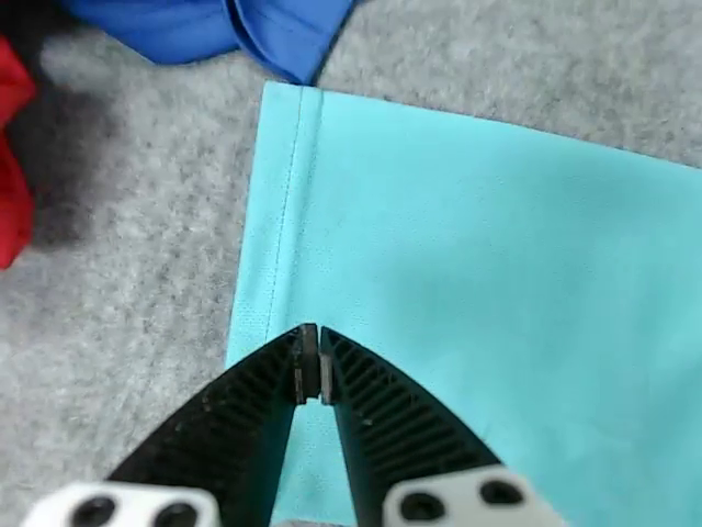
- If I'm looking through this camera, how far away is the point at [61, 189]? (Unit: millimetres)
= 170
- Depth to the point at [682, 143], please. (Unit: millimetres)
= 190
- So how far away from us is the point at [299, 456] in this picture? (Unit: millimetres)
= 179
